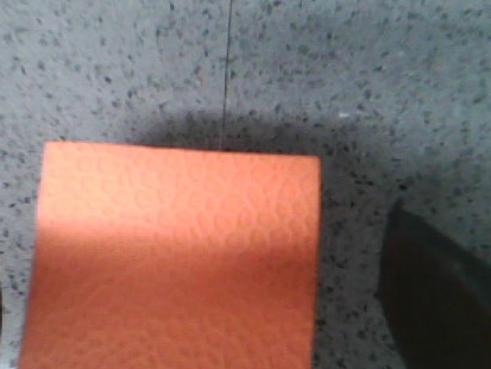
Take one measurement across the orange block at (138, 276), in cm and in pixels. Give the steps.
True span ≈ 5.5 cm
Edge pixels: (34, 270), (314, 287)
Apparent span = √((314 - 34)² + (287 - 270)²) = 281 px
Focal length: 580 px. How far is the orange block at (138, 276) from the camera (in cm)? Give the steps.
Distance from the camera = focal length × true span / apparent span = 580 × 5.5 / 281 = 11.4 cm
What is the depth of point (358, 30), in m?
0.197
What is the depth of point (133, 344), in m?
0.112
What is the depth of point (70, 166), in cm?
11.9
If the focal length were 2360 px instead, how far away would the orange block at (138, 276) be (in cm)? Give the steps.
Distance from the camera = focal length × true span / apparent span = 2360 × 5.5 / 281 = 46.2 cm
